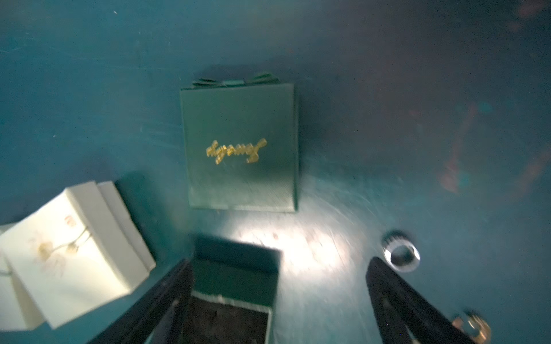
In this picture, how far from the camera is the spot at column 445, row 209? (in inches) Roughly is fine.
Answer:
5 in
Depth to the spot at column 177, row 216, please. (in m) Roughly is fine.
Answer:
0.17 m
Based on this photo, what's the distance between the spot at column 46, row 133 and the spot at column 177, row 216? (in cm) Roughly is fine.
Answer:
15 cm
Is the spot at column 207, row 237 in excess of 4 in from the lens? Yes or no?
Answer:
yes
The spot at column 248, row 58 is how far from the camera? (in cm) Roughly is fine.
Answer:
15 cm
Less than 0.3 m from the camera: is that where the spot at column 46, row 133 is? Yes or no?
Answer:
yes
